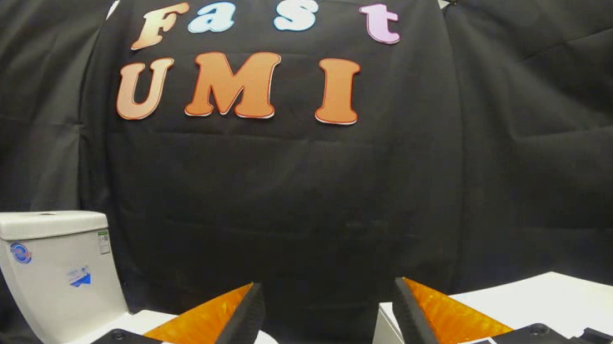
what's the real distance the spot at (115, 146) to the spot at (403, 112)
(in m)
1.363 meters.
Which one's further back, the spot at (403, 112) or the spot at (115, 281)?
The spot at (403, 112).
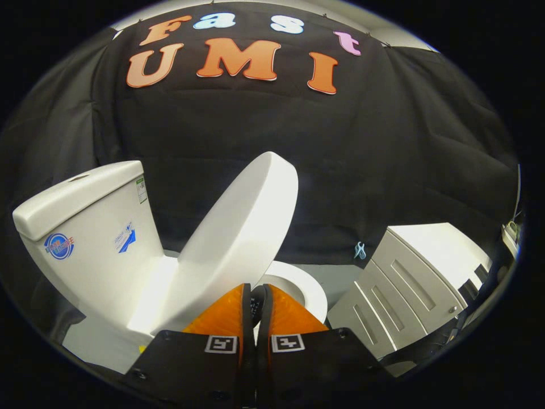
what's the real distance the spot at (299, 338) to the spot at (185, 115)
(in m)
0.980 meters.
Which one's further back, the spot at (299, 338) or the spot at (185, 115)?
The spot at (185, 115).
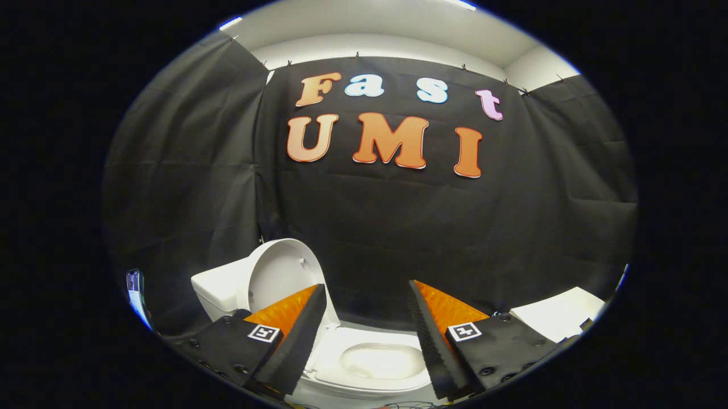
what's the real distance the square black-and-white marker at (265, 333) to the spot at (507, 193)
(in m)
1.207 meters.
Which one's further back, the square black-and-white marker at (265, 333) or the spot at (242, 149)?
The spot at (242, 149).
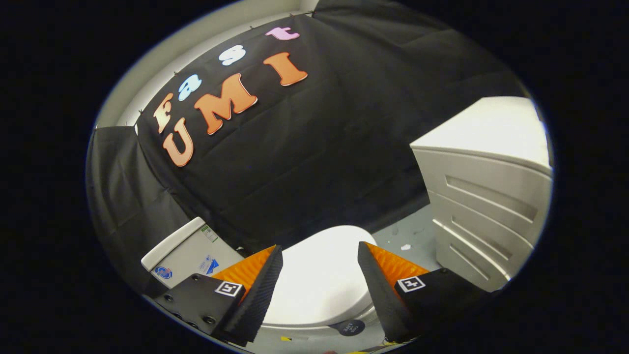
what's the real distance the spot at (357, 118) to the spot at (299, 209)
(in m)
0.722 meters.
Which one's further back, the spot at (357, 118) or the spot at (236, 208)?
The spot at (236, 208).
